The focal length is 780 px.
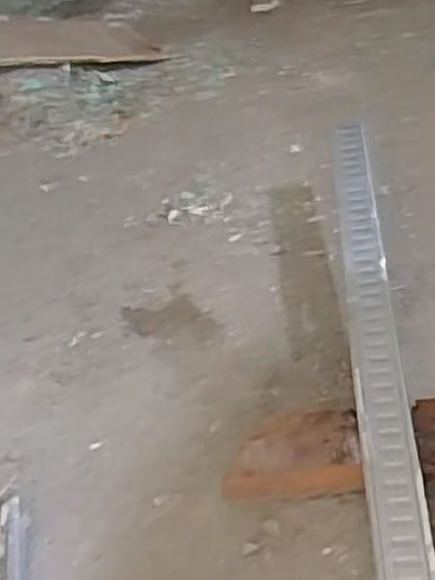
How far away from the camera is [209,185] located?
852 millimetres

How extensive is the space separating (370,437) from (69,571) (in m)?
0.225

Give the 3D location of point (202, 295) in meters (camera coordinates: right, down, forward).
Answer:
(-0.013, 0.004, 0.729)

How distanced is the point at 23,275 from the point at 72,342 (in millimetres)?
113

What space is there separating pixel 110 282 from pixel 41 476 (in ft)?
0.681

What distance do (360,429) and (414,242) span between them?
265 millimetres

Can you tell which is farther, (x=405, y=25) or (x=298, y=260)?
(x=405, y=25)

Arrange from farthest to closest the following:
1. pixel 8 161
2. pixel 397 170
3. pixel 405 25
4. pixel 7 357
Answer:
1. pixel 405 25
2. pixel 8 161
3. pixel 397 170
4. pixel 7 357

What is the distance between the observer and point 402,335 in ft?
2.148

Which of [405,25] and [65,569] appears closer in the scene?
[65,569]

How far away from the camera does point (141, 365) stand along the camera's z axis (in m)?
0.679

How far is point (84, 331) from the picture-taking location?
72.5cm

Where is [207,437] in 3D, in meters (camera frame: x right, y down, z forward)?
(-0.007, 0.112, 0.615)

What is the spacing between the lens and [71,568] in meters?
0.565

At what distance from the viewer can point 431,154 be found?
2.713ft

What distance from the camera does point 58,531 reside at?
58.7 centimetres

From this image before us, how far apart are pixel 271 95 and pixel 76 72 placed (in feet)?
0.849

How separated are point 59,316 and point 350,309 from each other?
0.960 feet

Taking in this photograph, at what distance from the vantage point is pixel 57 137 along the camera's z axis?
91.8 centimetres

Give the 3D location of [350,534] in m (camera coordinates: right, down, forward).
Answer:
(0.090, 0.163, 0.542)

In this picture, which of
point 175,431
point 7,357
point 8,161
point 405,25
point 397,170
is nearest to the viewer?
point 175,431

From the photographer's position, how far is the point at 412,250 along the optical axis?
2.386 feet

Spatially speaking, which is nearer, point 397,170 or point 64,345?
point 64,345
